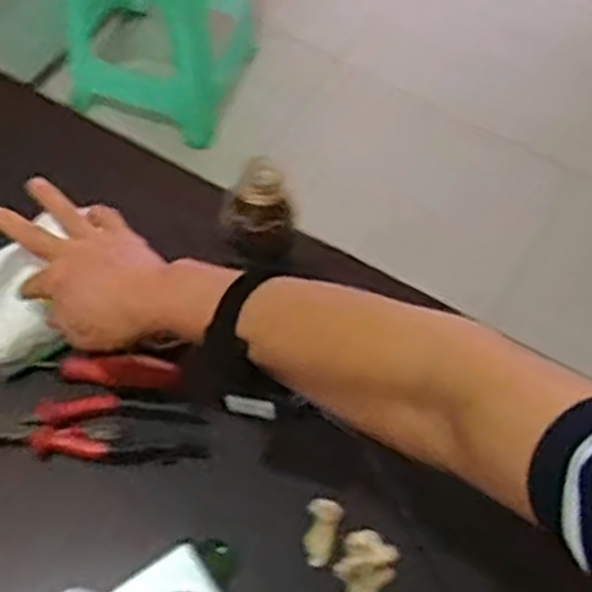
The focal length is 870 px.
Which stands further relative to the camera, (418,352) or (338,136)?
(338,136)

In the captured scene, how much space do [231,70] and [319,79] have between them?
20.3 centimetres

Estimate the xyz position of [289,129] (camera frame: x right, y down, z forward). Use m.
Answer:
(-0.014, -0.378, 1.935)

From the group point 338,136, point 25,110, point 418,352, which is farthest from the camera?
point 338,136

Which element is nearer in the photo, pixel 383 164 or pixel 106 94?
pixel 106 94

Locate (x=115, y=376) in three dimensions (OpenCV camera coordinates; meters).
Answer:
(-0.157, 0.069, 0.757)

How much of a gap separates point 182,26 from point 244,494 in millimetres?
1132

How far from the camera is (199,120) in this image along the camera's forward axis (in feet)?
5.672

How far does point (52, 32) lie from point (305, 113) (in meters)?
0.594

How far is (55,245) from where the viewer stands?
651 millimetres

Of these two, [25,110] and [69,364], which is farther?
[25,110]

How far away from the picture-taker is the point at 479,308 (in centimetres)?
210.5

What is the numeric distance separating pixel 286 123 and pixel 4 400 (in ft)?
4.326

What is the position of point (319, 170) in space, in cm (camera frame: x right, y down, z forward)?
(5.3, -28.7, 196.6)

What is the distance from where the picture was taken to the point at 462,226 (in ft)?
6.679

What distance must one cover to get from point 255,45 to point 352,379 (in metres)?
1.596

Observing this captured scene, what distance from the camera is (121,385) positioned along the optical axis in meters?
0.761

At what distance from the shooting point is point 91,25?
1.602 meters

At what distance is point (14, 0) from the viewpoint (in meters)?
1.549

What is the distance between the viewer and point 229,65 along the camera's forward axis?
1.938m

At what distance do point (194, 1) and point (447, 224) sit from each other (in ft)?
2.648

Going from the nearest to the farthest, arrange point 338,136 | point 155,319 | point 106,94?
point 155,319
point 106,94
point 338,136

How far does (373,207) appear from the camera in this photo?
2029 millimetres
